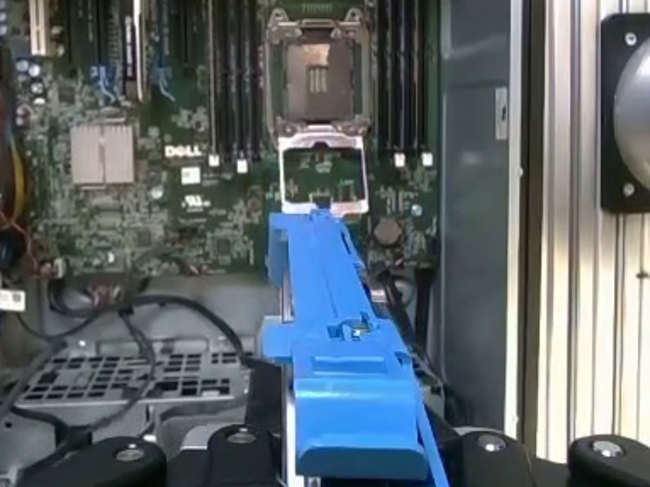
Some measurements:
| distance camera to the blue bracket at x=335, y=403 | 11.2 cm |
| the motherboard at x=226, y=78 depth (from camera) | 48.2 cm |
| pixel x=542, y=179 camera range | 37.5 cm |
| nearer item, pixel x=506, y=138 vs pixel x=162, y=155 | Pixel x=506, y=138 |
| pixel x=591, y=301 camera distance | 59.3 cm |
| the motherboard at x=226, y=78–the blue bracket at x=335, y=403 distance | 40.4 cm |
